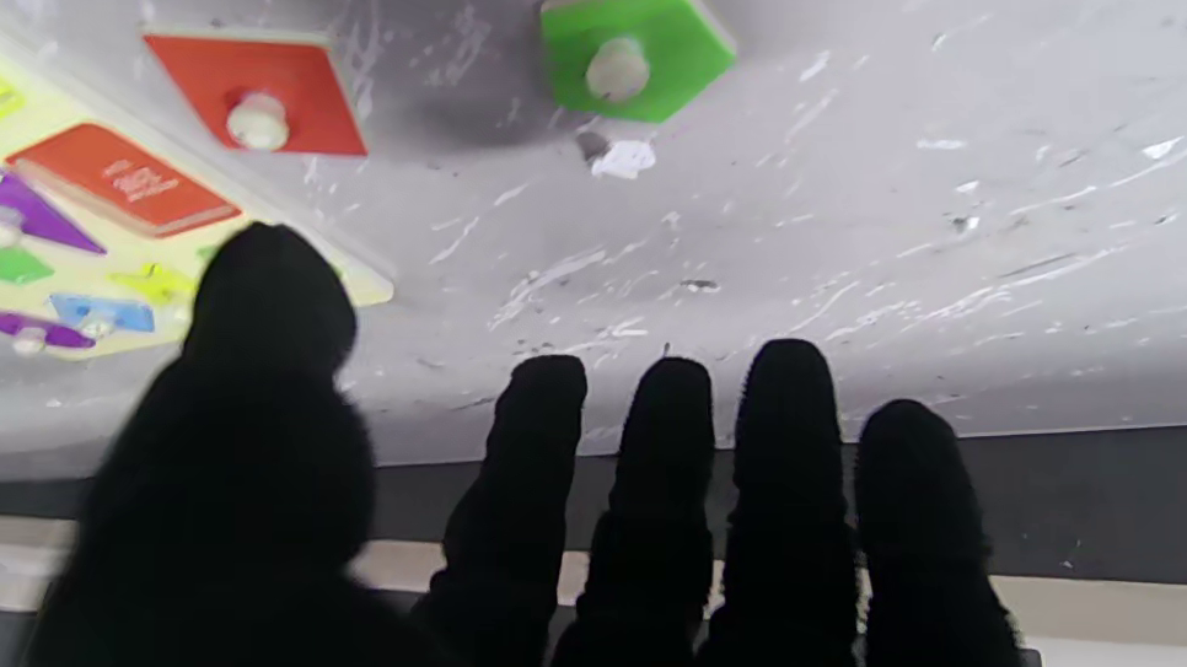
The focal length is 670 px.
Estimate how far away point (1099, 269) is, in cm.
22.9
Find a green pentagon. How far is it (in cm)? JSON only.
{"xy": [634, 48], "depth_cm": 14.3}
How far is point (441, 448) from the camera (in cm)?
55.6
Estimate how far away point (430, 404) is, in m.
0.431
